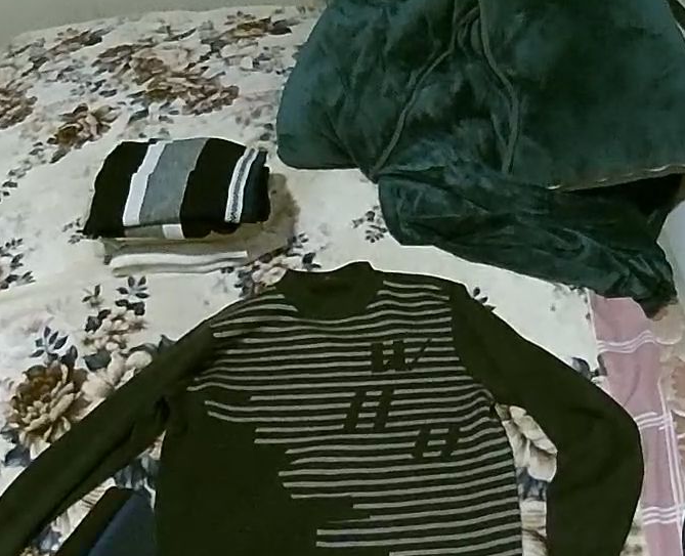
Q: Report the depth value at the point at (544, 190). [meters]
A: approx. 1.010 m
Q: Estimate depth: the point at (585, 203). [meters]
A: approx. 0.993 m
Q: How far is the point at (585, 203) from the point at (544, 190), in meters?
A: approx. 0.072 m
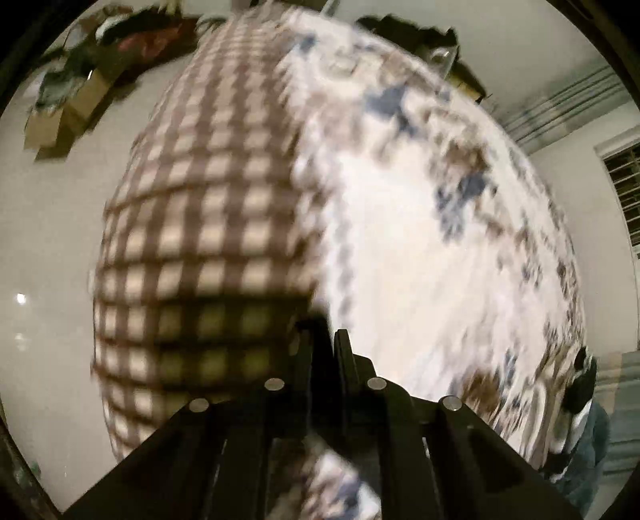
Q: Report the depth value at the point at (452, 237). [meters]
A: approx. 0.245 m
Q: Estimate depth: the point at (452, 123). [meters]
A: approx. 0.334 m
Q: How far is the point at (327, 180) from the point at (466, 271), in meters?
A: approx. 0.187 m
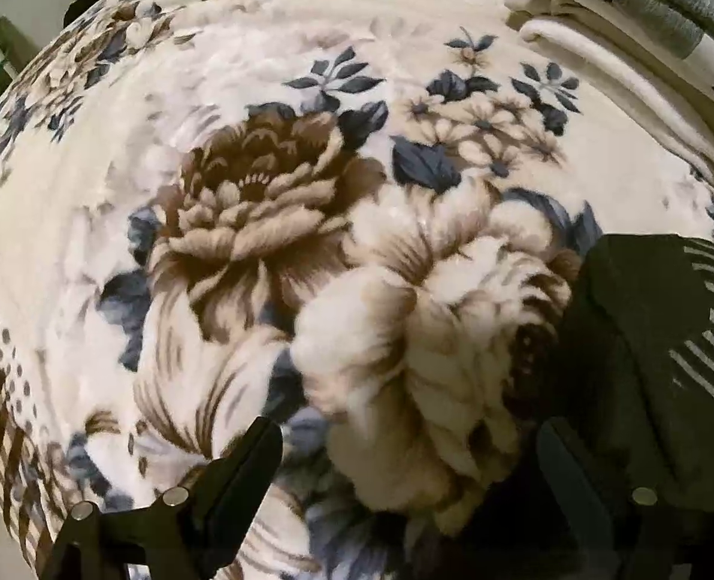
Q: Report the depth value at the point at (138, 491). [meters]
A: approx. 0.172 m
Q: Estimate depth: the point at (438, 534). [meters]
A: approx. 0.167 m
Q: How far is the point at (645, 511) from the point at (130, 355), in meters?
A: approx. 0.251 m
